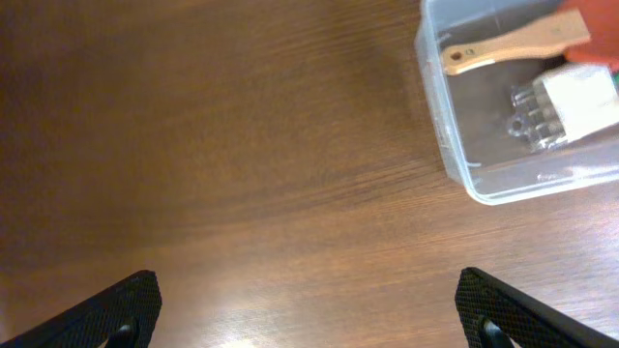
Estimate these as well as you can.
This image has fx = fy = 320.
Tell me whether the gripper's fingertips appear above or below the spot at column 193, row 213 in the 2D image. In the 2D image, the gripper's fingertips are below the spot at column 193, row 213.
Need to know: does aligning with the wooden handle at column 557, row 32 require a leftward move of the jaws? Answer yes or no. No.
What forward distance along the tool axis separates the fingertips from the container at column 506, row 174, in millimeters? The remaining forward travel before the fingers are even with the container at column 506, row 174 is 235 millimeters.
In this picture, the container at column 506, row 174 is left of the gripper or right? To center on the container at column 506, row 174, the arm must translate right.
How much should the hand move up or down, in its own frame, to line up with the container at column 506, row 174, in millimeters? The up/down offset of the container at column 506, row 174 from the tool axis, in the tool frame, is 77 millimeters down.
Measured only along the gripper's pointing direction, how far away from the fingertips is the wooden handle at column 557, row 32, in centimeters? The approach-axis offset between the TCP and the wooden handle at column 557, row 32 is 26.2 centimeters.
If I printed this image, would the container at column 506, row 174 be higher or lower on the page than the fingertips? The container at column 506, row 174 is higher in the image.
